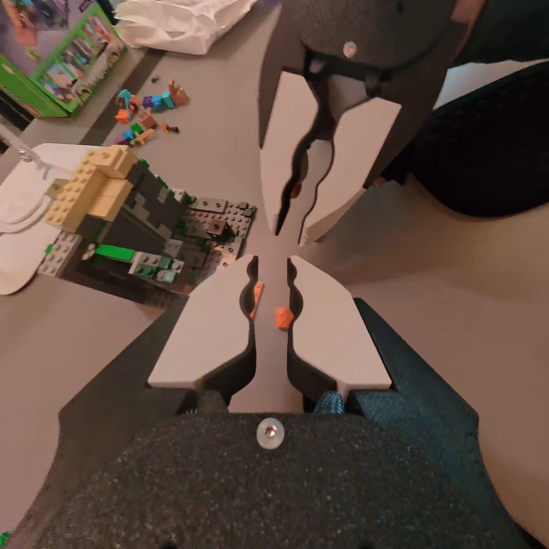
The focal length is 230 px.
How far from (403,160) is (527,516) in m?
0.27

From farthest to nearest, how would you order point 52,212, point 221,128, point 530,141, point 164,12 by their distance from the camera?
point 164,12
point 221,128
point 530,141
point 52,212

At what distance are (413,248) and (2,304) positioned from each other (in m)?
0.44

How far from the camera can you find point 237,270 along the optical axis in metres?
0.11

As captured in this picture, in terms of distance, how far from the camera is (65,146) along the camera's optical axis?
0.35m

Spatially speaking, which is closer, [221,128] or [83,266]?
[83,266]

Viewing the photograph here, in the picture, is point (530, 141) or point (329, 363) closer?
point (329, 363)

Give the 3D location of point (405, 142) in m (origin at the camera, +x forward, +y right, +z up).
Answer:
(0.119, 0.067, 0.068)

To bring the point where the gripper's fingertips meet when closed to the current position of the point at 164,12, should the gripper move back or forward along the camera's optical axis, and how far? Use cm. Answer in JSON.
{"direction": "forward", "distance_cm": 22.9}

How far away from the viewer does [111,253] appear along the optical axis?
0.16 meters

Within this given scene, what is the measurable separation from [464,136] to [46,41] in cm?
56.1

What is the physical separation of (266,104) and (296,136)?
0.03 metres

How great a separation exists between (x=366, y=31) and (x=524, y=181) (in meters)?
0.18

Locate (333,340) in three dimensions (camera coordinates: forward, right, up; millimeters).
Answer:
(76, 19, -22)

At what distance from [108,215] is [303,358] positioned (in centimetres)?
16.9

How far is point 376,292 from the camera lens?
192mm

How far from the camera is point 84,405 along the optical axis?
0.06 m

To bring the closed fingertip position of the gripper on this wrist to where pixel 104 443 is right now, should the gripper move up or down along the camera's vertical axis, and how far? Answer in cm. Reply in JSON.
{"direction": "down", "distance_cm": 4.6}

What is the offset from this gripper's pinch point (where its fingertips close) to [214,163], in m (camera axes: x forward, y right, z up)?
(0.138, -0.073, 0.126)

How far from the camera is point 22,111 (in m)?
1.06

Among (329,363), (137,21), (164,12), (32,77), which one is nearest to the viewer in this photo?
(329,363)

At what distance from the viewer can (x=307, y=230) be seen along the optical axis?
6.04 inches

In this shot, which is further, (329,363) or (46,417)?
(46,417)

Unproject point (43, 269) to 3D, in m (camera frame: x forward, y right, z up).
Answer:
(0.155, -0.155, 0.003)

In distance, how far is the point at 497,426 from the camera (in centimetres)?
14.8

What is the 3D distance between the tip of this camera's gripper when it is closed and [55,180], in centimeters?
18.5

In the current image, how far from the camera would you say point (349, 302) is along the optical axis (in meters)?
0.09
